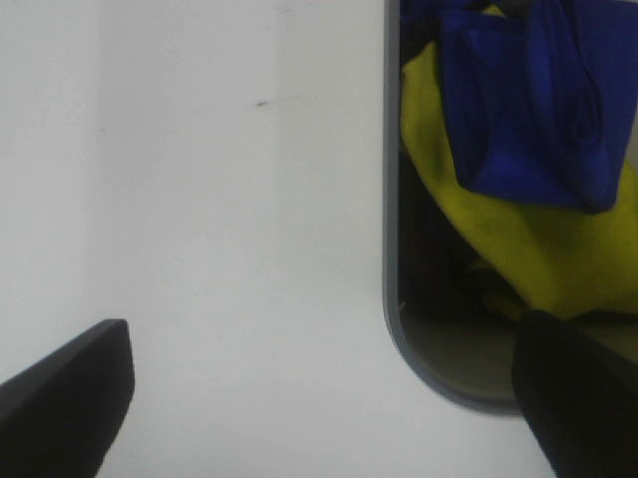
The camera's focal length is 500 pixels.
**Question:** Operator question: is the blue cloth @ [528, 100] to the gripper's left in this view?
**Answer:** no

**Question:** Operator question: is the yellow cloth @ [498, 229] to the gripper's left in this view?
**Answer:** no

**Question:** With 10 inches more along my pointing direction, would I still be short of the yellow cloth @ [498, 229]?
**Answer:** no

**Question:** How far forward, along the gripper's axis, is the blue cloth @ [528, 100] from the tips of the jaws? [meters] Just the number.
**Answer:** 0.237

